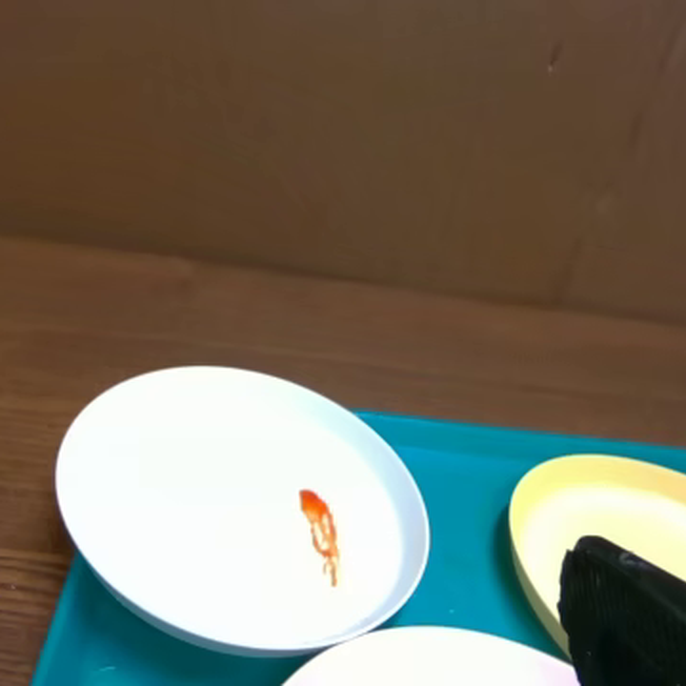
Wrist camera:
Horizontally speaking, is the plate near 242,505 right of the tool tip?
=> no
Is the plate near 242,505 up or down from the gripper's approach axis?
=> down
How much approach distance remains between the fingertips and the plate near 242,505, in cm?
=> about 18.5 cm
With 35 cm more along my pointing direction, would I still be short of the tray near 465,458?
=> no
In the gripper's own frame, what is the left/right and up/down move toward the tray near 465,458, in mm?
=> 128 mm right, 165 mm down
